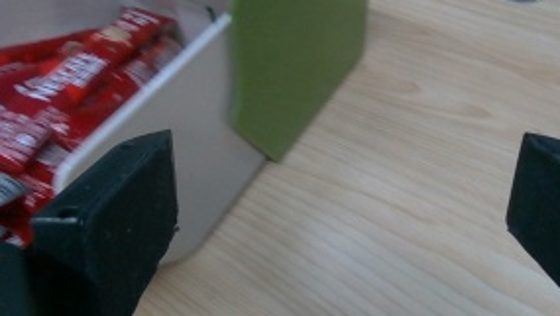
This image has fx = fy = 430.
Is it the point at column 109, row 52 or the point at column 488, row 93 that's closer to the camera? It looks like the point at column 109, row 52 is nearer.
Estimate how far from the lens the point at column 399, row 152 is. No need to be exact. About 26 cm from the camera.
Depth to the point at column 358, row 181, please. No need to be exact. It's roughly 25 cm from the lens.
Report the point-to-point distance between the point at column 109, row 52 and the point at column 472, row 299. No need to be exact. Roughly 21 cm.
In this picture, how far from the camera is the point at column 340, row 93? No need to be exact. 30 cm.
